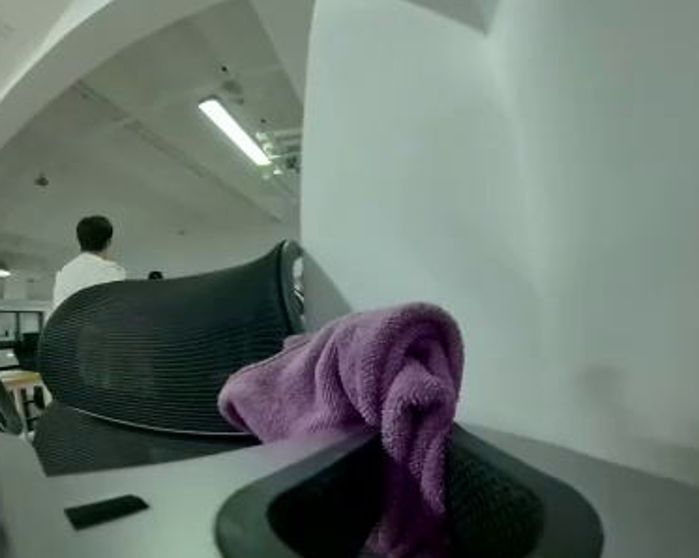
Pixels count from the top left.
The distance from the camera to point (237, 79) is 94.3 inches.
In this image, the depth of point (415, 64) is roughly 10.0 inches.
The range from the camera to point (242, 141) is 111.6 inches.
